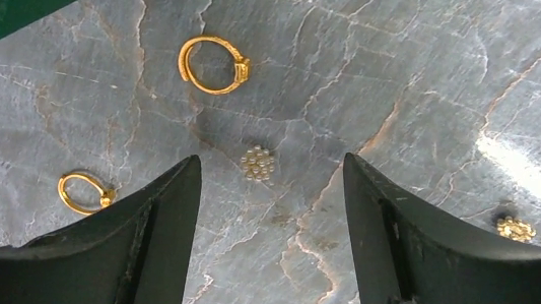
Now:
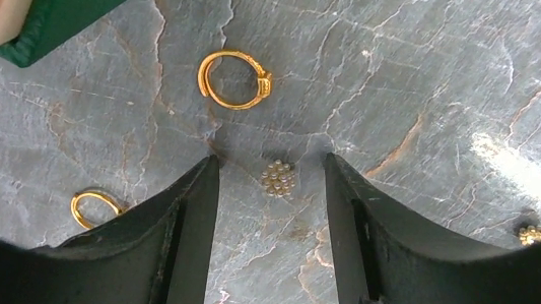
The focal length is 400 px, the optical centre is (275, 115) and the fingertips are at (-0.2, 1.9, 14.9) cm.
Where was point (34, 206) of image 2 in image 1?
[23, 187]
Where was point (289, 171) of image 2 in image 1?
[268, 156]
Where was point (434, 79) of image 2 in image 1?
[410, 68]
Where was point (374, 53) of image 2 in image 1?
[349, 40]
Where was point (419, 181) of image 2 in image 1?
[397, 169]
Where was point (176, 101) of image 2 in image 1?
[157, 85]
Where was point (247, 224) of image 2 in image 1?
[229, 208]
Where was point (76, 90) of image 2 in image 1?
[61, 73]
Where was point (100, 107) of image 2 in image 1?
[85, 90]
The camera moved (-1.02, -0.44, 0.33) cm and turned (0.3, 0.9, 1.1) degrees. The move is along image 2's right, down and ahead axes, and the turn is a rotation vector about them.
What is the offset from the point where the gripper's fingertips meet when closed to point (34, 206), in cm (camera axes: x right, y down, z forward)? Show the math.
Match in image 1: (23, 187)
Lens distortion: small
Corrected for the turn = (23, 187) rotated by (-0.3, -0.9, -1.1) degrees = (15, 195)
Shift in x = 15 − 34 = -19 px
Pixels from centre = 15 − 275 = -260 px
Depth = (focal length × move right − pixels from centre × move ahead) ÷ shift = (400 × (-1.02) − (-260) × 0.33) ÷ (-19) = (-408 − (-85.8)) ÷ (-19) = -322.2 ÷ (-19) = 17.0 cm
Right of the camera ≈ -10.5 cm
Down from the camera ≈ 3.9 cm
Offset = (right, down, depth) − fingertips = (-10.5, 3.9, 17.0) − (-0.2, 1.9, 14.9) = (-10.3, 2.0, 2.1) cm
Between the fingers? no
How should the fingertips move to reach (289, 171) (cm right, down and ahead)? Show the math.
Match in image 1: (268, 156)
Lens distortion: small
Corrected for the turn = (268, 156) rotated by (-0.3, -0.9, -1.1) degrees = (263, 158)
Shift in x = 263 − 289 = -26 px
Pixels from centre = 263 − 275 = -12 px
Depth = (focal length × move right − pixels from centre × move ahead) ÷ shift = (400 × (-1.02) − (-12) × 0.33) ÷ (-26) = (-408 − (-3.96)) ÷ (-26) = -404.04 ÷ (-26) = 15.5 cm
Right of the camera = (x − centre x) × depth ÷ focal length = (289 − 275) × 15.5 ÷ 400 = 0.5 cm
Down from the camera = (y − centre y) × depth ÷ focal length = (171 − 115) × 15.5 ÷ 400 = 2.2 cm
Offset = (right, down, depth) − fingertips = (0.5, 2.2, 15.5) − (-0.2, 1.9, 14.9) = (0.7, 0.3, 0.6) cm
Between the fingers? yes
